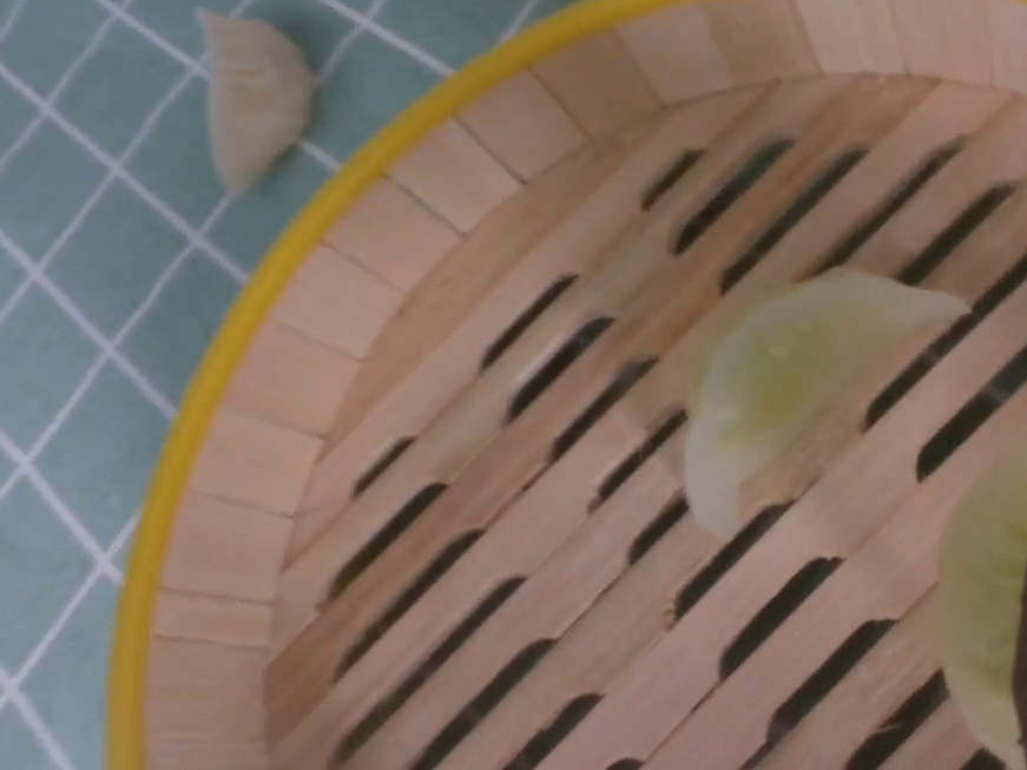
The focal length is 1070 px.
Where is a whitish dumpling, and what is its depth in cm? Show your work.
Position in the image: (259, 76)
Edge pixels: (252, 21), (268, 167)
Span in pixels = √((268 − 252)² + (167 − 21)²) = 147 px
Real span ≈ 4.3 cm
Distance from the camera = focal length × real span ÷ span in pixels = 1070 × 4.3 ÷ 147 = 31.3 cm
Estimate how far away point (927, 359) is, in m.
0.201
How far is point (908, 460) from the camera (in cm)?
19.4
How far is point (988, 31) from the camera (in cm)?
19.2
